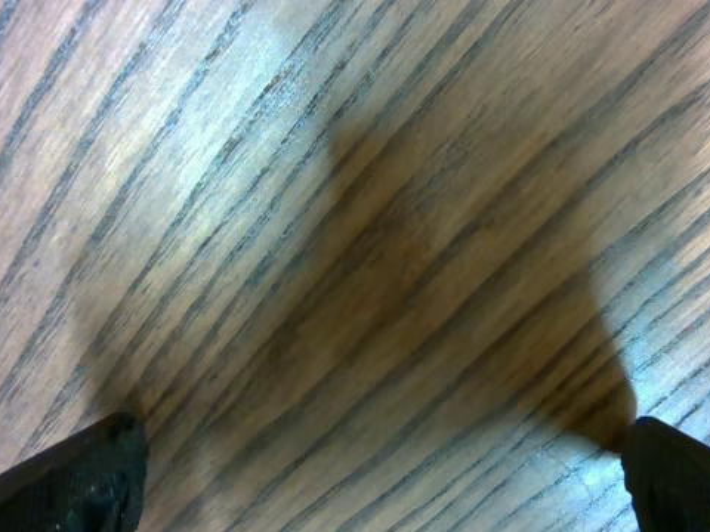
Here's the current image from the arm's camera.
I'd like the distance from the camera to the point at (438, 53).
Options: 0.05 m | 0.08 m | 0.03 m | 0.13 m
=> 0.08 m
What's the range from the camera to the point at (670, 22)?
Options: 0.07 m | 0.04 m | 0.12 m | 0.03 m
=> 0.07 m
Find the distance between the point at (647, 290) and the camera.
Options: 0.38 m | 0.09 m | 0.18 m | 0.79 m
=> 0.09 m
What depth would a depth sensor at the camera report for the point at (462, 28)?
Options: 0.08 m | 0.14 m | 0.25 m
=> 0.08 m
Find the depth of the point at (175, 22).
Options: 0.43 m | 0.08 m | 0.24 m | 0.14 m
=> 0.08 m
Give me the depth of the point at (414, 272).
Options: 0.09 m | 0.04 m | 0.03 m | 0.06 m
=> 0.09 m
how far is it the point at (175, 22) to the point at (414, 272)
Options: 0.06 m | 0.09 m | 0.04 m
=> 0.06 m
